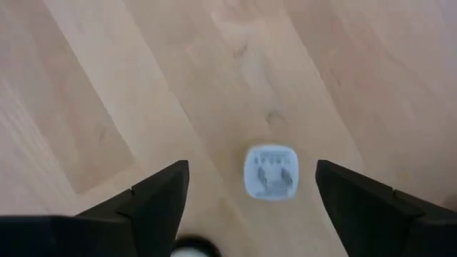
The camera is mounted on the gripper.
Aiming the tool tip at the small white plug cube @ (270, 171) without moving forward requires 15 mm to the right and 19 mm down.
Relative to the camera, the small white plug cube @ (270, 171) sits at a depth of 144 mm.
